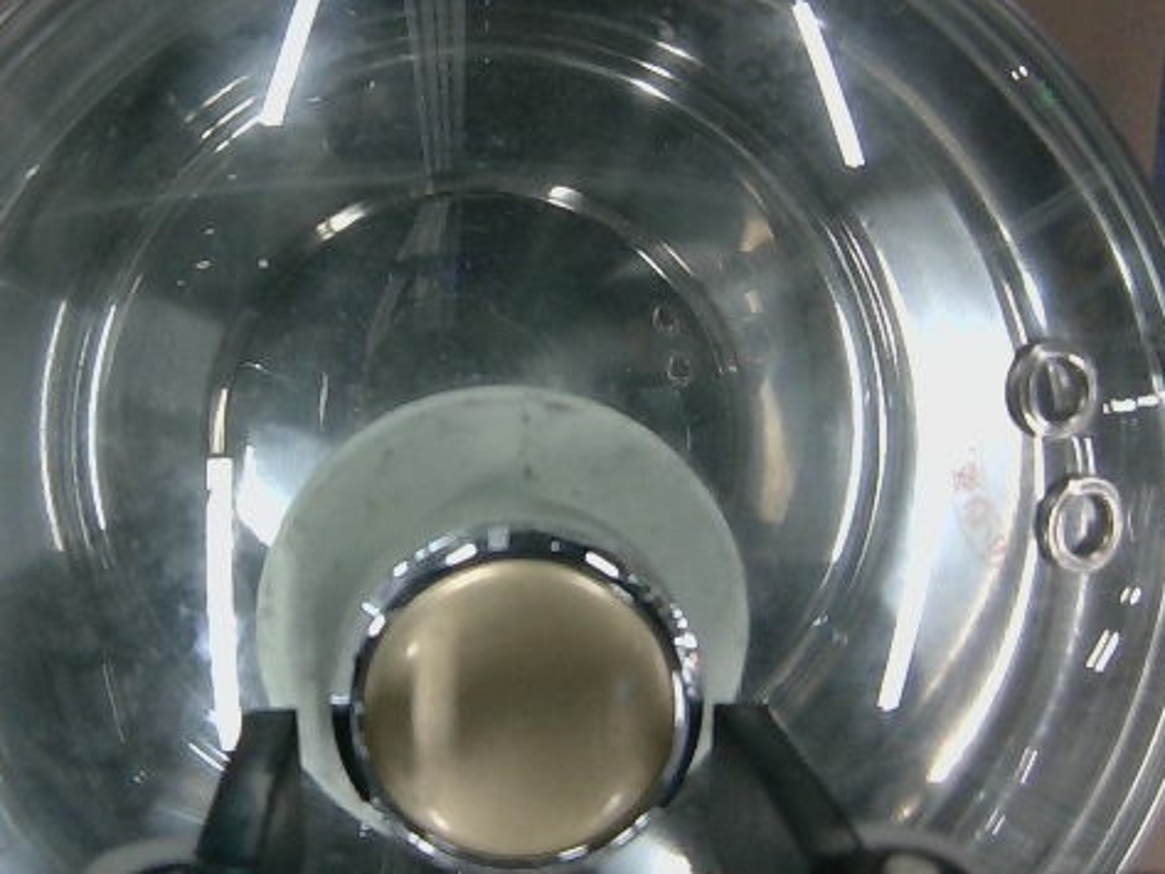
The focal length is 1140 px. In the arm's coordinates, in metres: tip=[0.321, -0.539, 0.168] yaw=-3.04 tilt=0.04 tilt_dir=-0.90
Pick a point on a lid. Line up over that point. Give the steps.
Lid: pixel (449, 185)
Where the gripper would land: (505, 772)
Gap right in the image ≈ -0.006 m
Gap up in the image ≈ 0.091 m
Image right, in the arm's axes = (cos(yaw), sin(yaw)) = (cos(-3.04), sin(-3.04)) = (-0.995, -0.101)
Image up, in the arm's axes = (-sin(yaw), cos(yaw)) = (0.101, -0.995)
Move = gap right · image right + gap up · image up = -0.006 · (-0.995, -0.101) + 0.091 · (0.101, -0.995) = (0.015, -0.090) m
Goal = tip + move = (0.321, -0.539) + (0.015, -0.090) = (0.336, -0.629) m
Length of the move = √(0.015² + (-0.090)²) = 0.091 m
Lined up before the move (within 0.02 m)? 0.091 ≥ 0.02, so no
